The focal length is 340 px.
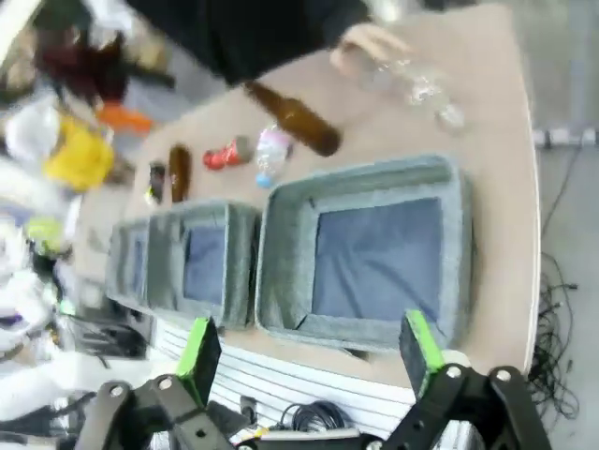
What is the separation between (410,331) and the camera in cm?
13.1

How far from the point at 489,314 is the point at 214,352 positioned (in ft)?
1.112

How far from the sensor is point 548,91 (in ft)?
3.271

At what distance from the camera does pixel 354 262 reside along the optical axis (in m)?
0.486

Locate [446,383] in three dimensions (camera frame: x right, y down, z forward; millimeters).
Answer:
(48, 49, 96)

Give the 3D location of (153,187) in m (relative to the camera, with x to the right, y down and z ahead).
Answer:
(-0.432, -0.128, 0.937)

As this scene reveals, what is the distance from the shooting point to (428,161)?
362mm

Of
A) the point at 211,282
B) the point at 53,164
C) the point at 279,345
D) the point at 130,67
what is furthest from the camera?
the point at 53,164

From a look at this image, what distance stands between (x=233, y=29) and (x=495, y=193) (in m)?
0.653

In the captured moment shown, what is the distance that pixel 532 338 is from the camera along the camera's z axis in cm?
31.3

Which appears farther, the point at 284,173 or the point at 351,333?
the point at 284,173

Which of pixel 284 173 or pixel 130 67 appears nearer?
pixel 284 173

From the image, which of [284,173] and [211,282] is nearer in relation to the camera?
[284,173]

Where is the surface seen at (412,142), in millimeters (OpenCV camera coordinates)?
(163, -129, 468)

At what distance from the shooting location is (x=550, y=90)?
0.992 meters

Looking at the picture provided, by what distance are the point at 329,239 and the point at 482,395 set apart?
0.431 meters

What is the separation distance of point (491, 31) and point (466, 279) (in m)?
0.389

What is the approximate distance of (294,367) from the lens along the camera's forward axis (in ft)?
2.281

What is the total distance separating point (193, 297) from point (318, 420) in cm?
37.9

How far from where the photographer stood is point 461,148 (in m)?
0.416

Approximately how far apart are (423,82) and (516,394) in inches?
19.57

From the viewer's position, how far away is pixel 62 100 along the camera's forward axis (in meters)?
2.010

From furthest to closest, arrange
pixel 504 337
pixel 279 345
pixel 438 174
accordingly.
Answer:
pixel 279 345 > pixel 438 174 > pixel 504 337
